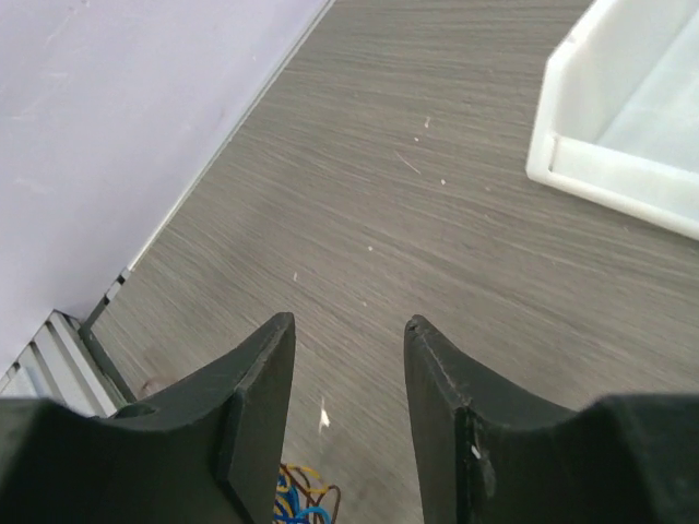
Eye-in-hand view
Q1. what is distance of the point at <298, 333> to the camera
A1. 14.1 in.

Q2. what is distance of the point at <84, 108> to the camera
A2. 20.5 in.

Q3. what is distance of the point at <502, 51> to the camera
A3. 15.1 in.

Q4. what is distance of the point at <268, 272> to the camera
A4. 16.0 in.

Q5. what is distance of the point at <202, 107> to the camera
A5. 24.0 in.

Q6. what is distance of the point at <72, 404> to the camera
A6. 18.2 in.

